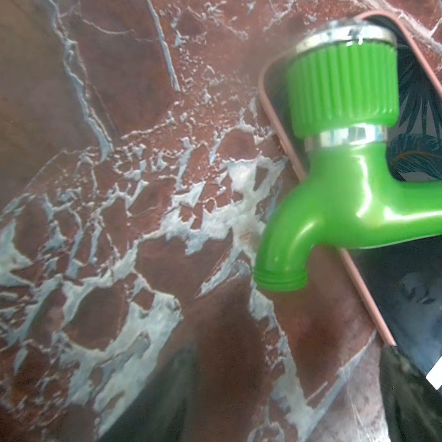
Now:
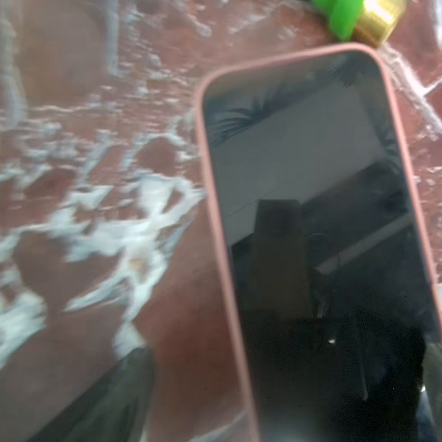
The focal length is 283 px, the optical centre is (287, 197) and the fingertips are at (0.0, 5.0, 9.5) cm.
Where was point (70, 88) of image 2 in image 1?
[145, 113]
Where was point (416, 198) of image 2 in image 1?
out of view
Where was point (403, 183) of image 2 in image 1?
out of view
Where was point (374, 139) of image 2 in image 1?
[401, 81]
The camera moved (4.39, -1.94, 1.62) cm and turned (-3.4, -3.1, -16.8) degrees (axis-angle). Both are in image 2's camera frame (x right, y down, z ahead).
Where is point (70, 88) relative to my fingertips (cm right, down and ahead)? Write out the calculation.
In image 1: (145, 113)
Lens distortion: small
Without the rotation = (145, 113) rotated by (3.4, 3.1, 16.8) degrees = (193, 61)
Shift in x = 193 - 70 = 123 px
Pixels from centre = 193 - 287 = -94 px
Depth = (focal length * move right - pixels from centre * move ahead) / shift = (283 * 4.39 - (-94) * 1.62) / 123 = (1242.37 - (-152.28)) / 123 = 1394.65 / 123 = 11.3 cm
Right of the camera ~ -8.7 cm
Down from the camera ~ -4.1 cm
Offset = (right, down, depth) - fingertips = (-8.7, -4.1, 11.3) - (0.0, 5.0, 9.5) = (-8.7, -9.1, 1.8) cm
Between the fingers? no
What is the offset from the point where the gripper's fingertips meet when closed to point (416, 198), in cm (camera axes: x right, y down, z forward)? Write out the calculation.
In image 1: out of view, so can't triangulate
Estimated depth ~ 10.9 cm
Right of the camera = (x - centre x) * depth / focal length = (416 - 287) * 10.9 / 283 = 5.0 cm
Down from the camera = (y - centre y) * depth / focal length = (198 - 197) * 10.9 / 283 = 0.0 cm
Offset = (right, down, depth) - fingertips = (5.0, 0.0, 10.9) - (0.0, 5.0, 9.5) = (5.0, -5.0, 1.4) cm
Between the fingers? no
